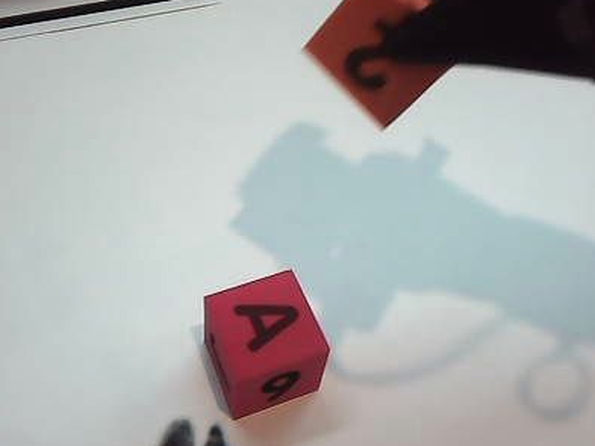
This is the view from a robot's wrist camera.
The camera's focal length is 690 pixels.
Prompt: i need the depth for the point at column 529, row 138
Response: 52.7 cm

Prompt: does the point at column 358, row 236 sit further than 31 cm away from the lens
Response: yes

Prompt: how far the point at column 41, row 111 from the point at column 358, row 236
Response: 24.9 cm

Prompt: I'd like the distance from the camera to the point at column 532, row 445.
Response: 38.7 cm

Prompt: What distance separates the point at column 324, row 239 from the point at column 529, row 138?
Response: 18.9 cm

Prompt: Estimate the real-world distance between the point at column 333, row 50 and the point at column 532, row 445.
Response: 24.6 cm

